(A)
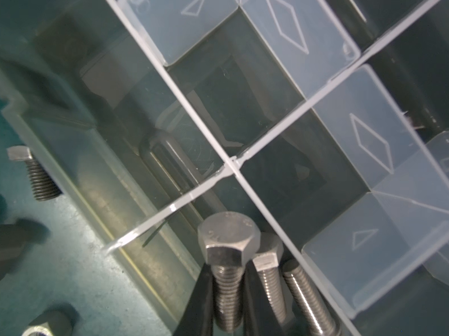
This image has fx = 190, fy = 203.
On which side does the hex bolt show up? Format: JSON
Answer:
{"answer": "left"}
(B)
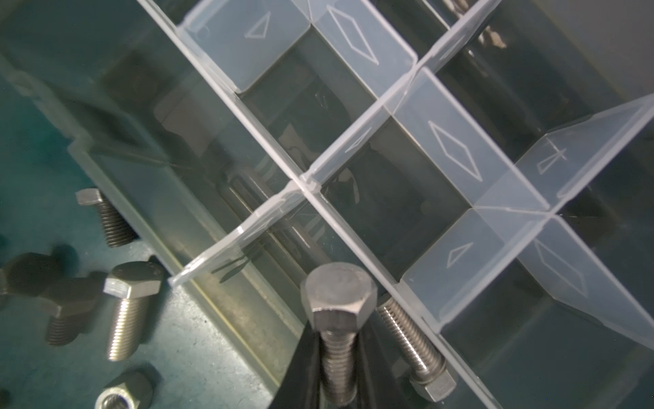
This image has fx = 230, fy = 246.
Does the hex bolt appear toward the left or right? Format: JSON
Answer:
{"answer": "left"}
